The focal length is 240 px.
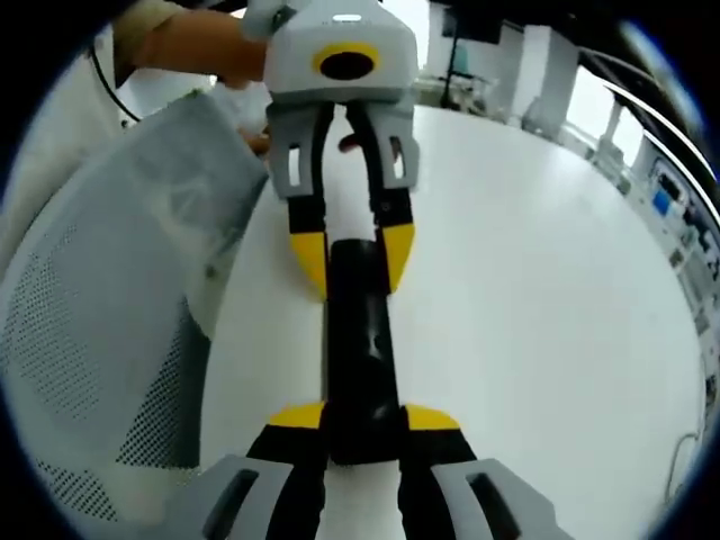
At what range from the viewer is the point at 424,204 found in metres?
0.23

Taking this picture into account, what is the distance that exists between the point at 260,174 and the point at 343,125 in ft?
0.77

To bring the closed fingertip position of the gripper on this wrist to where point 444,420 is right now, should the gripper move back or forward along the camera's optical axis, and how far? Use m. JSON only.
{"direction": "back", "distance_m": 0.042}

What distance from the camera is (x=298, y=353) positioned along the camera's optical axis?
0.465 feet

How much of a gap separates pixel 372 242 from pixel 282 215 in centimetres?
10.2

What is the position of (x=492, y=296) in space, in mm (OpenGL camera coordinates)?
(104, -7, -169)

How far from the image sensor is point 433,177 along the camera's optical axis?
270 mm

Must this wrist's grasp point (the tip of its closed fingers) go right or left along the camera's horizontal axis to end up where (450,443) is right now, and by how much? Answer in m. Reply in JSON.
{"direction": "right", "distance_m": 0.021}

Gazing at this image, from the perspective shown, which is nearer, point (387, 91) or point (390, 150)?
point (387, 91)

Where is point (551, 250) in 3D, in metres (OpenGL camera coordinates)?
(0.216, 0.042, -0.204)

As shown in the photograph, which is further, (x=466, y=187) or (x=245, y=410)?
(x=466, y=187)

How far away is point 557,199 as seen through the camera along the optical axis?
0.913 ft

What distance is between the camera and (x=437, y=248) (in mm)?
196

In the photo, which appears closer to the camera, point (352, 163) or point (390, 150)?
point (390, 150)

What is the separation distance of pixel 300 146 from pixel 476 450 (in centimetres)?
21.3

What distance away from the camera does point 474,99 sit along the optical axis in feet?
4.83

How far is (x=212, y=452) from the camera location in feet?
0.32

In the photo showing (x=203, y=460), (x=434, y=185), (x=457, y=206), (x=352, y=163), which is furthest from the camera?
(x=352, y=163)

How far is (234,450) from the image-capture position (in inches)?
4.02

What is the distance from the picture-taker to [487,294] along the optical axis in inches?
6.68

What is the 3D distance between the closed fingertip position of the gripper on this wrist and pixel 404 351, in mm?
27

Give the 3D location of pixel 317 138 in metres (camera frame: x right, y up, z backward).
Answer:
(-0.028, 0.096, -0.130)

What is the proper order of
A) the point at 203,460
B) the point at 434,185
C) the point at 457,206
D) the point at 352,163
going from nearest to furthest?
the point at 203,460 → the point at 457,206 → the point at 434,185 → the point at 352,163

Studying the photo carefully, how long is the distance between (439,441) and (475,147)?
1.546 ft

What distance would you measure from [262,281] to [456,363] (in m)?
0.15

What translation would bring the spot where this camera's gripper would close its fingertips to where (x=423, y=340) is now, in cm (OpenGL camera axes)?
(2.9, 2.1, -2.1)

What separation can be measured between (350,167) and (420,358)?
0.807 ft
